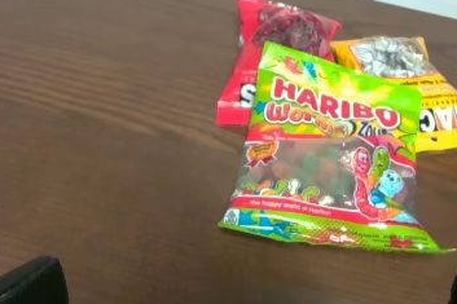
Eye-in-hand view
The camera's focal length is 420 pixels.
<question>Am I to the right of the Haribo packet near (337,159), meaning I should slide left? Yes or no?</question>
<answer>no</answer>
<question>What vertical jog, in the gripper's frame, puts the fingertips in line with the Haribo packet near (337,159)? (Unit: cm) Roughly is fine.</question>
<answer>down 8 cm</answer>
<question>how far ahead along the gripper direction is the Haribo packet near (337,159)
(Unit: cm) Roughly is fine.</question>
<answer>19 cm</answer>
